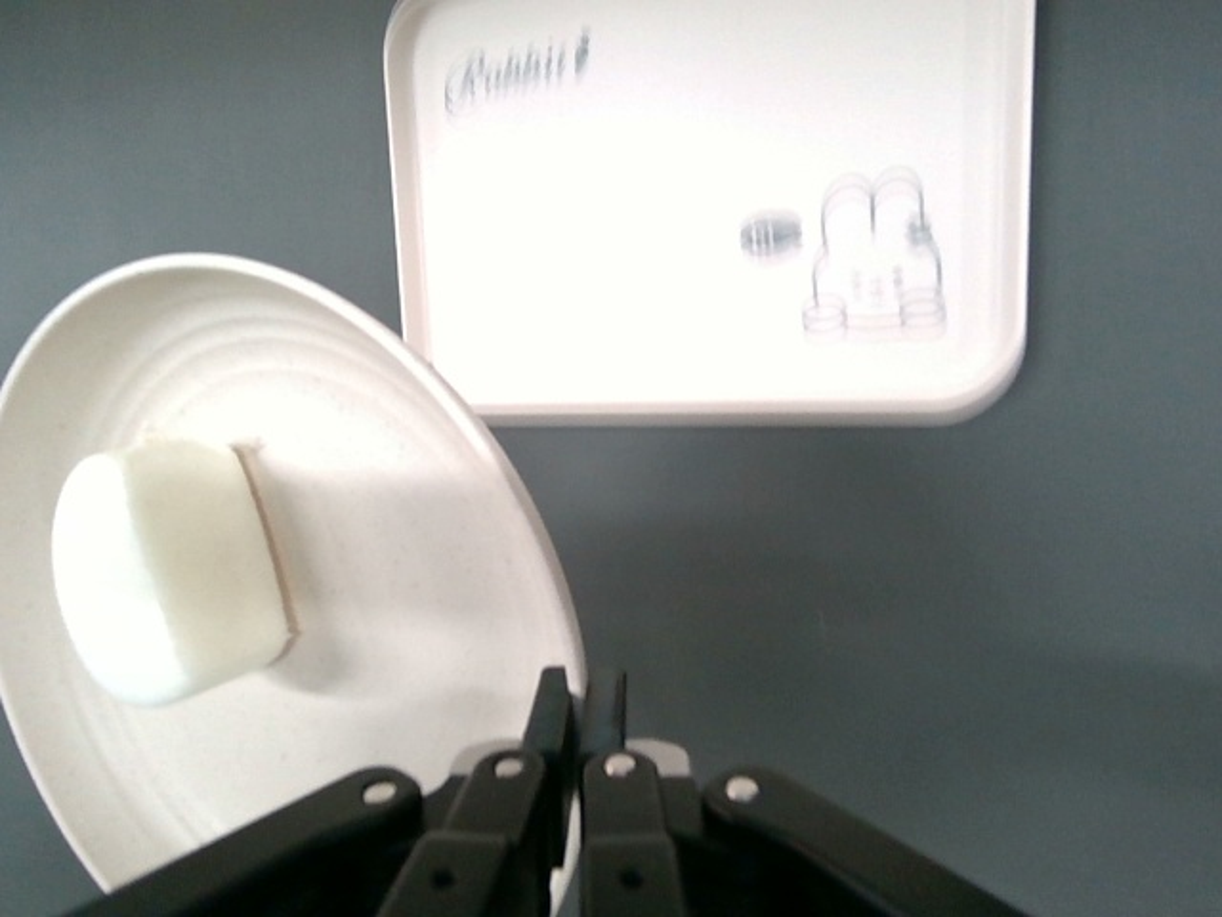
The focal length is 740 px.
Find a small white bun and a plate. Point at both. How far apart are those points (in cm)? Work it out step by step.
Small white bun: pixel (167, 587), depth ≈ 16.6 cm
Plate: pixel (422, 572), depth ≈ 18.6 cm
Gap in the image plane ≈ 5.3 cm
Depth gap = 18.6 - 16.6 = 2.0 cm
Total distance = √(gap in the image plane² + depth gap²) = √(5.3² + 2.0²) = 5.7 cm
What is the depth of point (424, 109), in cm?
38.4
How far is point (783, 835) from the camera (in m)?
0.100
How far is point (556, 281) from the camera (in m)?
0.368
